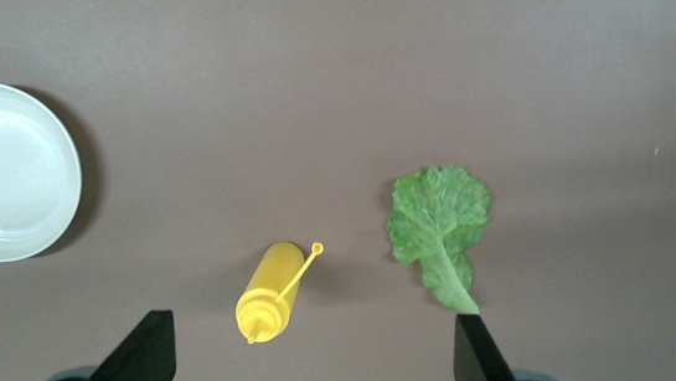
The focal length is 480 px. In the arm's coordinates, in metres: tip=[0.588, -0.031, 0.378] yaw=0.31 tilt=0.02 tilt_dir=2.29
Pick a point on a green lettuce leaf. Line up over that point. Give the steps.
Green lettuce leaf: at (439, 211)
Where the gripper would land: (340, 169)
Error right in the picture ~ 0.110 m
Error up in the picture ~ -0.046 m
Picture right, in the arm's axes = (cos(yaw), sin(yaw)) = (cos(0.31), sin(0.31)) = (0.952, 0.305)
Picture up, in the arm's axes = (-sin(yaw), cos(yaw)) = (-0.305, 0.952)
Move = error right * picture right + error up * picture up = 0.110 * (0.952, 0.305) + (-0.046) * (-0.305, 0.952) = (0.119, -0.010) m
Target = tip + move = (0.588, -0.031) + (0.119, -0.010) = (0.707, -0.041) m
Length of the move = sqrt(0.119**2 + (-0.010)**2) = 0.119 m
Lined up already (within 0.02 m)? 0.119 >= 0.02, so no
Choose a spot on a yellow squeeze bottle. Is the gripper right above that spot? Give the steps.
Yellow squeeze bottle: at (266, 303)
Where the gripper would land: (340, 169)
Error right in the picture ~ -0.062 m
Error up in the picture ~ -0.094 m
Picture right, in the arm's axes = (cos(yaw), sin(yaw)) = (cos(0.31), sin(0.31)) = (0.952, 0.305)
Picture up, in the arm's axes = (-sin(yaw), cos(yaw)) = (-0.305, 0.952)
Move = error right * picture right + error up * picture up = -0.062 * (0.952, 0.305) + (-0.094) * (-0.305, 0.952) = (-0.030, -0.108) m
Target = tip + move = (0.588, -0.031) + (-0.030, -0.108) = (0.558, -0.139) m
Length of the move = sqrt((-0.030)**2 + (-0.108)**2) = 0.112 m
Lined up (within 0.02 m)? 0.112 >= 0.02, so no
